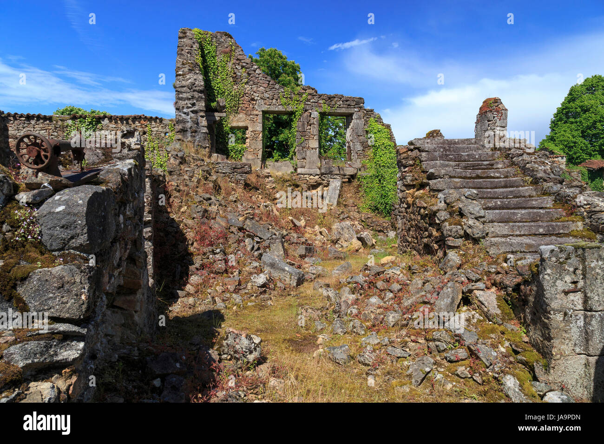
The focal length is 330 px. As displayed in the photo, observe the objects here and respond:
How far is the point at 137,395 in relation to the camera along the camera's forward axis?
331 centimetres

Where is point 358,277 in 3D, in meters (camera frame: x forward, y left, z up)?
(7.30, -1.25, -1.22)

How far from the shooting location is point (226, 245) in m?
9.30

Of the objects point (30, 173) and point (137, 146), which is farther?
point (137, 146)

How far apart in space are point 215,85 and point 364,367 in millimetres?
14373

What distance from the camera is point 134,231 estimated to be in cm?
446

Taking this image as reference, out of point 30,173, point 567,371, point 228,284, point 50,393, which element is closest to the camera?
point 50,393

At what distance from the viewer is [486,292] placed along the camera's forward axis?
5.26 metres

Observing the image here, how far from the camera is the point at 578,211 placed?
6.84 m

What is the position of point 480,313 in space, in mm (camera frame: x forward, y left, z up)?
(5152, -2762, -1423)

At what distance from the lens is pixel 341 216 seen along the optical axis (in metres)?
14.1

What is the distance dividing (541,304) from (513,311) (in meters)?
0.75

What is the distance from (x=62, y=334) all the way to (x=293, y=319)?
15.7ft

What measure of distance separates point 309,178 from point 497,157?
7.96m

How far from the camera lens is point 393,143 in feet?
50.4

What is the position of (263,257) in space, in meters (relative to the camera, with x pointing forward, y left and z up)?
(8.97, 1.05, -0.97)

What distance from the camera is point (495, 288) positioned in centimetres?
536

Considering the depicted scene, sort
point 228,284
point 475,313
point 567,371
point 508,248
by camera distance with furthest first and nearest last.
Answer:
point 228,284 > point 508,248 > point 475,313 > point 567,371

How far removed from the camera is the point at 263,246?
9.70 m

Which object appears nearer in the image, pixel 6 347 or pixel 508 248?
pixel 6 347

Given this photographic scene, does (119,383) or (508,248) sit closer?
(119,383)

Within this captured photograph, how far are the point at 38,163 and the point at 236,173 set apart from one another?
1002cm

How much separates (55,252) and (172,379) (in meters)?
2.12
